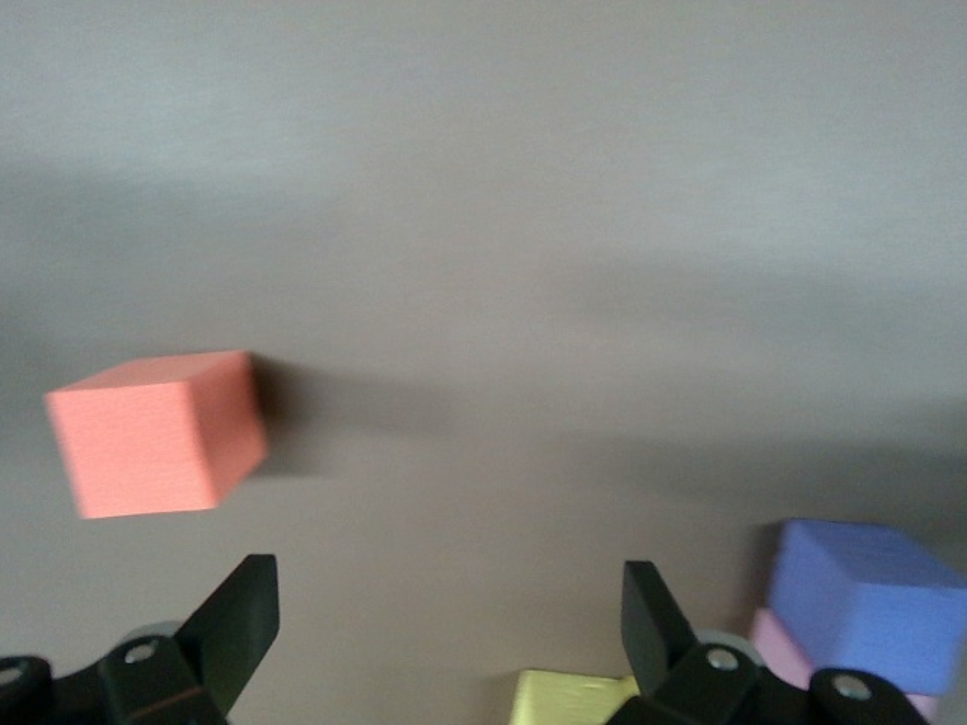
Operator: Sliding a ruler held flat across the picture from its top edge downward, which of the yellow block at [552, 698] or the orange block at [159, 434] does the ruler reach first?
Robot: The orange block.
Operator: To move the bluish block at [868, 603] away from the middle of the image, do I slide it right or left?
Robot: Right.
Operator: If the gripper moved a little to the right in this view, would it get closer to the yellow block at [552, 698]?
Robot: Yes.
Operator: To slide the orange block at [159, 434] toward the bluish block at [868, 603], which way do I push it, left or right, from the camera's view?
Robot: Right.
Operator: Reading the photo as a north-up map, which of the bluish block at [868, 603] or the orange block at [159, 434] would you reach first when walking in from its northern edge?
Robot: The orange block.
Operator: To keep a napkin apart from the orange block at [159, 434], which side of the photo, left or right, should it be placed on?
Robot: Right.
